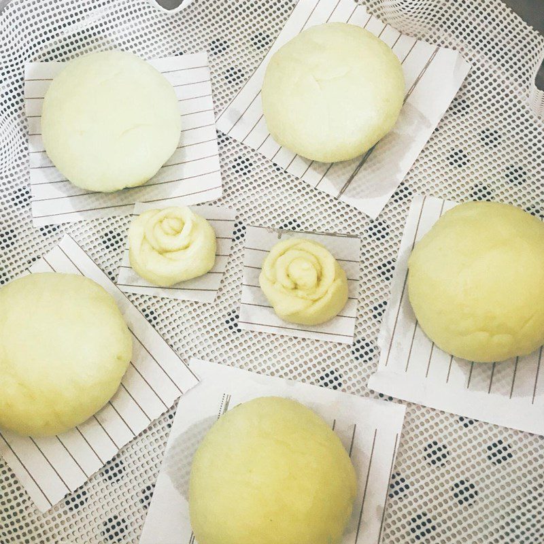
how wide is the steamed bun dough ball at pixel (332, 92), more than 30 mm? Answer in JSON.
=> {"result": true}
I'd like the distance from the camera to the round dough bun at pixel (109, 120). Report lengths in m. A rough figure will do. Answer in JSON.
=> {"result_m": 0.38}
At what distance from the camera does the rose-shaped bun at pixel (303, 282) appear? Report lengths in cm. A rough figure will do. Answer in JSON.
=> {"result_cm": 36}
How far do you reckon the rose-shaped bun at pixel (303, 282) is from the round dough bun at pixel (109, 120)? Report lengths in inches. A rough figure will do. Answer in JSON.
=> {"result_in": 4}
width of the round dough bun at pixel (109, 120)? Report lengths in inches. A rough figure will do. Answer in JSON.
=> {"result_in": 2}
